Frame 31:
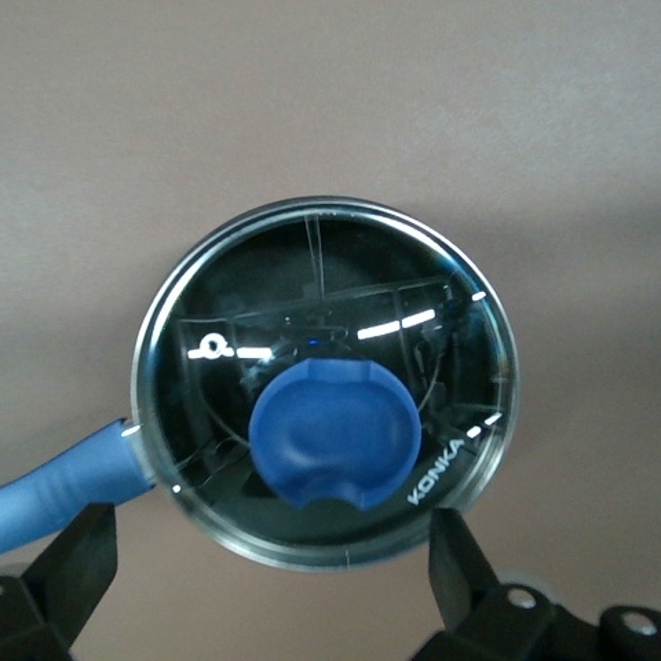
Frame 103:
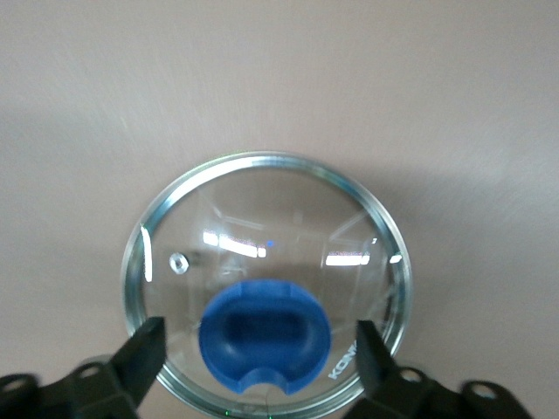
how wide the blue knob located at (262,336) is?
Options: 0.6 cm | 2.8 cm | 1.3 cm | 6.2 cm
6.2 cm
